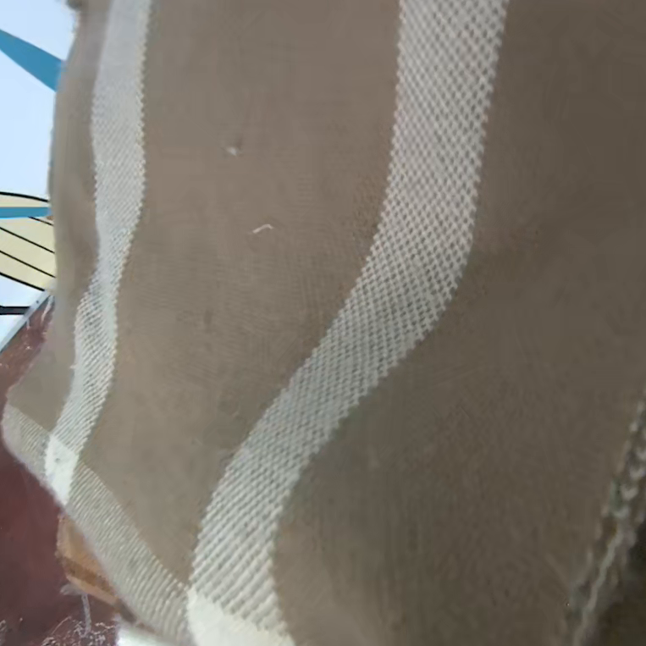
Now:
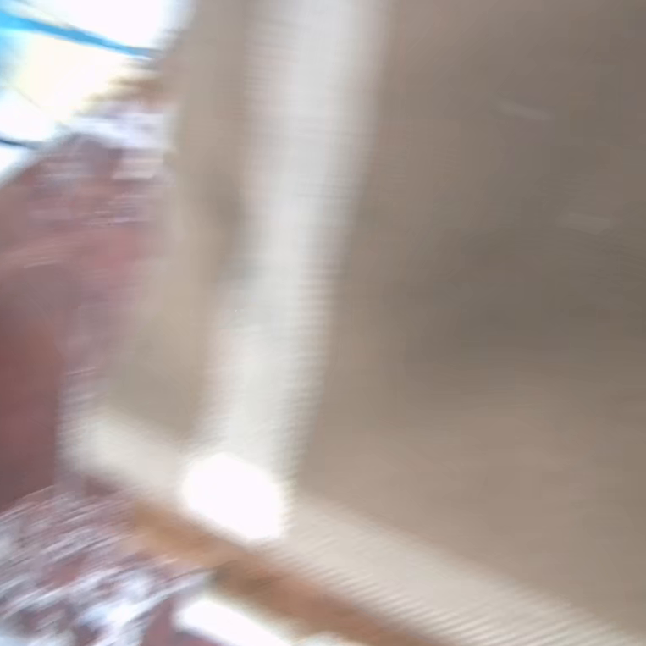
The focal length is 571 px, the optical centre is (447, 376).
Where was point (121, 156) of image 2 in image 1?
hidden
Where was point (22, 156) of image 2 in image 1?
[15, 321]
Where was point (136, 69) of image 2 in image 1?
hidden
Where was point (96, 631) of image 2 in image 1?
out of view
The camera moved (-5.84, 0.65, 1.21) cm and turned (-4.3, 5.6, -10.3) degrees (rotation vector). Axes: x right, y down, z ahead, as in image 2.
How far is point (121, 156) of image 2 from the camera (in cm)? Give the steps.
Same point in image 1: hidden, so can't triangulate
Depth ≈ 32.7 cm
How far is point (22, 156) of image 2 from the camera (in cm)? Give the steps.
Same point in image 1: (15, 321)
Lens distortion: small, but non-square pixels can throw off triangulation
Depth ≈ 37.5 cm
